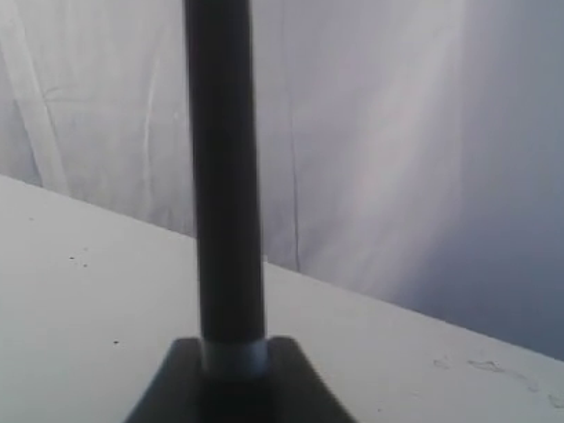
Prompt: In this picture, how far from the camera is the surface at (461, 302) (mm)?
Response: 572 mm

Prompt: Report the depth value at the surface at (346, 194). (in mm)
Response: 606 mm

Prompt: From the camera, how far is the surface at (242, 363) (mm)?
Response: 97 mm

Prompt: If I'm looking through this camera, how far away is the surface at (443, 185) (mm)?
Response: 534 mm

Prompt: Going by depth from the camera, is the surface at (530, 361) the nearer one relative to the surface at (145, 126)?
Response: Yes

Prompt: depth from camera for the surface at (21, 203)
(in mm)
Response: 728 mm

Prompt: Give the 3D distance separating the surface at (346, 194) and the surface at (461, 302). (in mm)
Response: 130 mm

